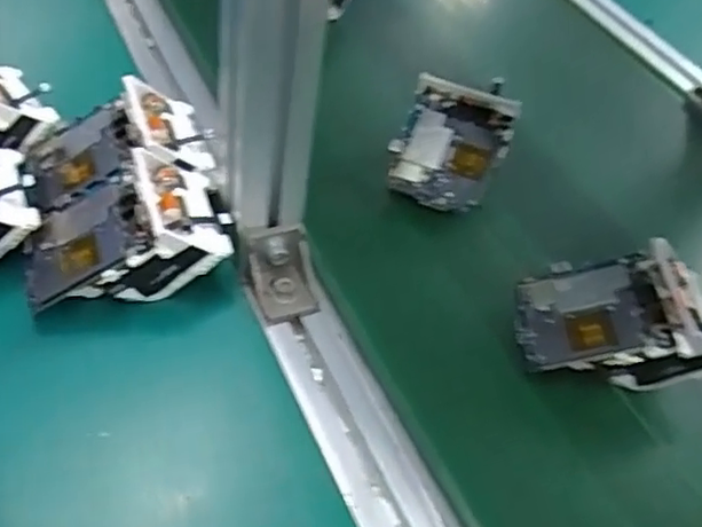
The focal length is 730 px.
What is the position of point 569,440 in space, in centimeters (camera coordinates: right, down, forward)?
(12.7, 10.3, 43.3)

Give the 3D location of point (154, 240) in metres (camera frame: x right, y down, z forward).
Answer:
(-0.108, -0.013, 0.397)

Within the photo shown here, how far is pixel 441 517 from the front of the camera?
0.372 meters

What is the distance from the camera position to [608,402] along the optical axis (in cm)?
43.0

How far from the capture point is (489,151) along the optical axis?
1.680 feet

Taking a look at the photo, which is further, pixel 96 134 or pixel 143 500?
pixel 96 134

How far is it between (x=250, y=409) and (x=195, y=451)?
0.040m

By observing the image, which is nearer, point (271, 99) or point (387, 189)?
point (271, 99)

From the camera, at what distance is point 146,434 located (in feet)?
1.386

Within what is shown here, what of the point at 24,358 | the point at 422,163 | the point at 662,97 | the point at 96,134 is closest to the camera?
the point at 24,358

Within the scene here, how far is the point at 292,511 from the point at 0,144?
29.2 centimetres

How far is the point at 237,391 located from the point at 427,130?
0.229 metres

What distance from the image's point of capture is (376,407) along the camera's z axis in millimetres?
422

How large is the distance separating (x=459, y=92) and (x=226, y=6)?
0.655 feet

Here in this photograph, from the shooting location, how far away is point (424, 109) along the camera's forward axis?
0.530 meters

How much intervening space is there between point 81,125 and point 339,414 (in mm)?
253

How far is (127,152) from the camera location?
451 mm

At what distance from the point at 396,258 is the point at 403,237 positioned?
0.018 metres

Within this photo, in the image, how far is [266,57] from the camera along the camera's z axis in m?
0.400

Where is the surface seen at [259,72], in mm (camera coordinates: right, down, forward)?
(-52, -108, 411)

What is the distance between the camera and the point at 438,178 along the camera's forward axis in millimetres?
512

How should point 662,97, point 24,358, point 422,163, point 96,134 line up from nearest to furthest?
point 24,358 < point 96,134 < point 422,163 < point 662,97

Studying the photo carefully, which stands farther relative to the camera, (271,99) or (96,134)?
(96,134)
